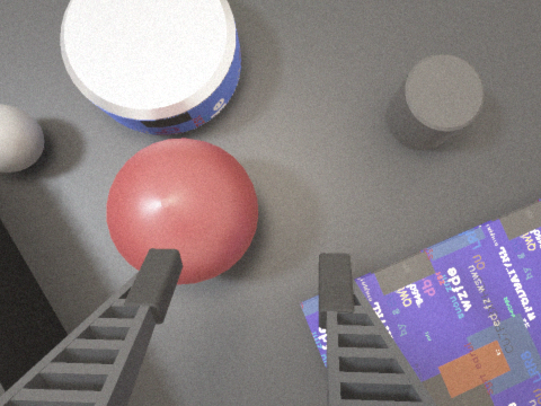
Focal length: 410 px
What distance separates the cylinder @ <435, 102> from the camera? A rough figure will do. Around 8 inches.
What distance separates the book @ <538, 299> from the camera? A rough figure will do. Around 8 inches.
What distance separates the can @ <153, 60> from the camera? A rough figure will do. Around 8 inches.
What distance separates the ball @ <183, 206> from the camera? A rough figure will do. Around 6 inches.
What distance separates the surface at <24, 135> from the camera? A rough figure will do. Around 8 inches.
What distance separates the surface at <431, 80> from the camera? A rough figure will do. Around 8 inches.
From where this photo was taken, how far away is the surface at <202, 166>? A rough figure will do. Around 7 inches.
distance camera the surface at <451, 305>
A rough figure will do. Around 8 inches.
